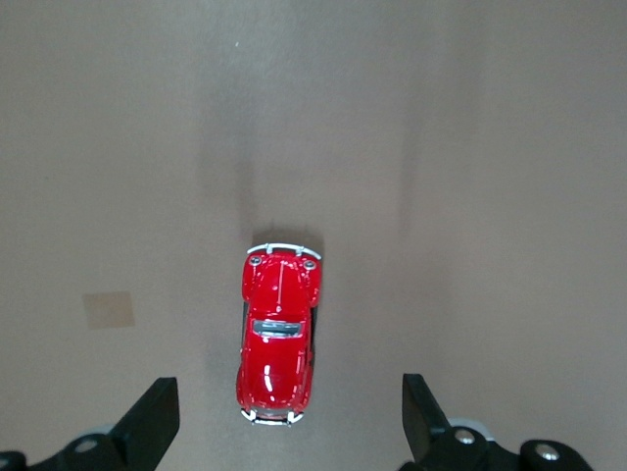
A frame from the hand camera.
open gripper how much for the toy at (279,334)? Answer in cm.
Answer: 4.0 centimeters
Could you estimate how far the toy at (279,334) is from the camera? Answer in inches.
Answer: 8.2 inches
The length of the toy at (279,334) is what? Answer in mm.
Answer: 114 millimeters
